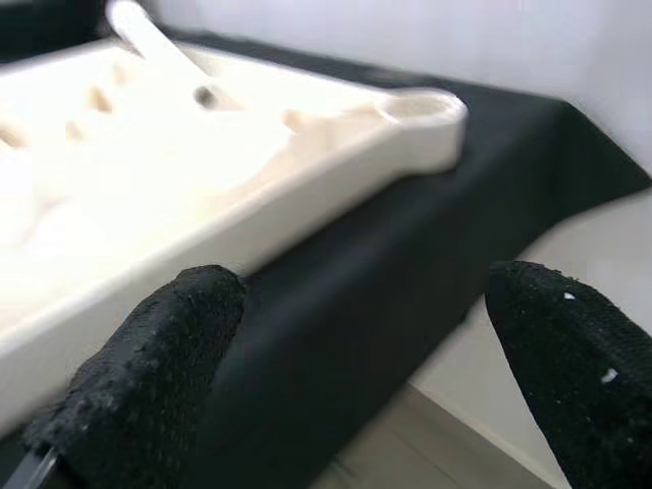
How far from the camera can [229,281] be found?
0.10 meters

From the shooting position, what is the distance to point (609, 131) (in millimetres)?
371

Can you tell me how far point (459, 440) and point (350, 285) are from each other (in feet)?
2.60

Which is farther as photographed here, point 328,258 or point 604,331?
point 328,258

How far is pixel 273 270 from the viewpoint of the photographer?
0.690ft

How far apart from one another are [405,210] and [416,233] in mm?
16

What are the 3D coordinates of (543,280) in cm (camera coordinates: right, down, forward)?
(4.3, 0.8, 8.4)

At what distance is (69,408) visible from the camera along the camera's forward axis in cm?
5.3

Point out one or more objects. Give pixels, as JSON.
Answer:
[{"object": "unfilled corner socket", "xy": [423, 107]}]

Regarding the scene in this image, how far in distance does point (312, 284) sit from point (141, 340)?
14.7cm

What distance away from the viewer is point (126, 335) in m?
0.07

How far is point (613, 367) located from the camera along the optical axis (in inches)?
2.41

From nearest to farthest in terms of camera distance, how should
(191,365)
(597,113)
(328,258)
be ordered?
(191,365)
(328,258)
(597,113)

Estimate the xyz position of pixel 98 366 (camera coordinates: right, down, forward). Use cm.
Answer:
(-3.5, 1.8, 6.1)

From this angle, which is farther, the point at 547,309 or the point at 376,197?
the point at 376,197

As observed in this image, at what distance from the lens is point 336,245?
229 millimetres

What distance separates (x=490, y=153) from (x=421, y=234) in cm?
10.2

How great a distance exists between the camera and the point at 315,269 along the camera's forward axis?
0.21 meters
